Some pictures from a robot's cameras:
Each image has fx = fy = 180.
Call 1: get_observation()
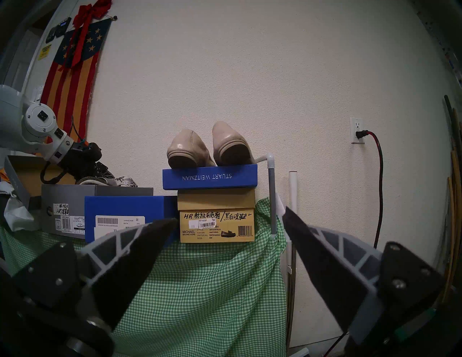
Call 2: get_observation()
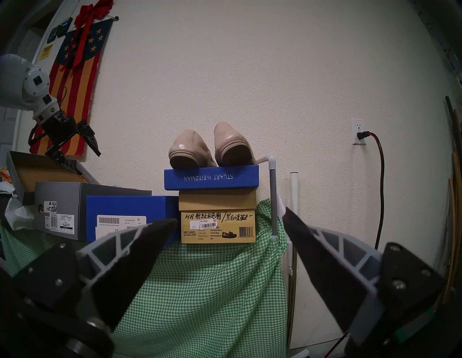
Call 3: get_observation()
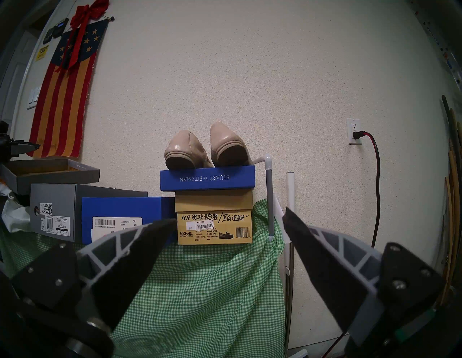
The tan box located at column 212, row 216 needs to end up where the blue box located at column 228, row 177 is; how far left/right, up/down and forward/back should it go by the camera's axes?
right 1.2 inches, then up 2.9 inches, then back 1.3 inches
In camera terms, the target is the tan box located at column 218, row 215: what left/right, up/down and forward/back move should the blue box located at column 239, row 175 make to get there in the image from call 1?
left 1.4 inches, then down 2.9 inches, then forward 1.4 inches
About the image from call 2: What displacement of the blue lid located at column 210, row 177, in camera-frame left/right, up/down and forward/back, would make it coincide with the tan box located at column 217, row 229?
right 0.4 inches, then down 3.8 inches, then forward 1.0 inches
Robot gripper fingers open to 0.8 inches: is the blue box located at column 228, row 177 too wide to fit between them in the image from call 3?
yes
